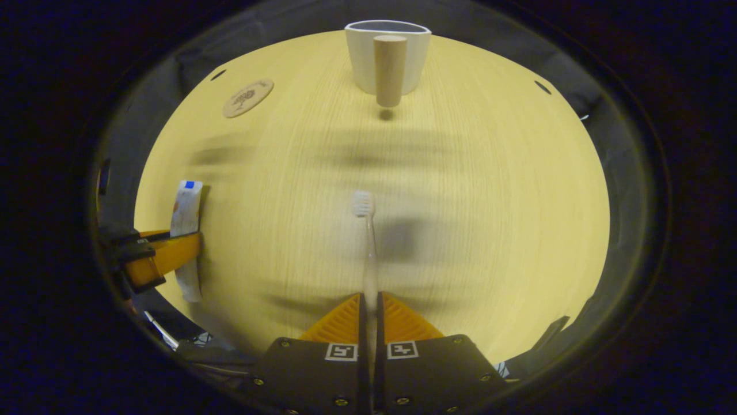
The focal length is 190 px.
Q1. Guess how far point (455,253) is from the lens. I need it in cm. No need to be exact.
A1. 14 cm

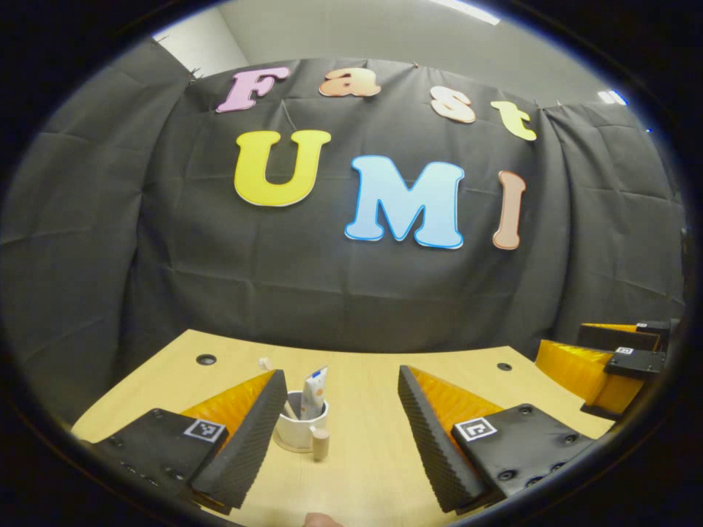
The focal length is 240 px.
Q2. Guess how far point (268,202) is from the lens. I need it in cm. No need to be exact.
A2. 77 cm

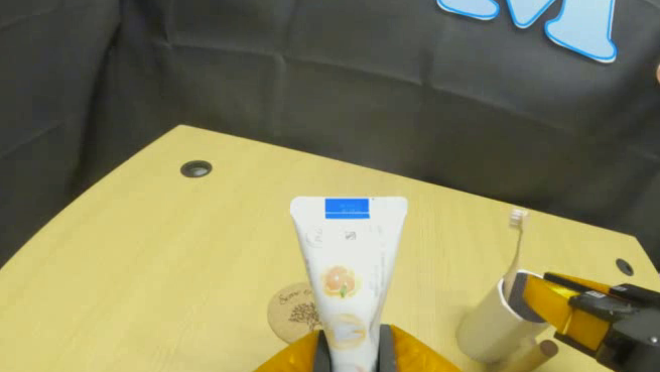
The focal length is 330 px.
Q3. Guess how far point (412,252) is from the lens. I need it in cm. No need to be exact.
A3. 48 cm

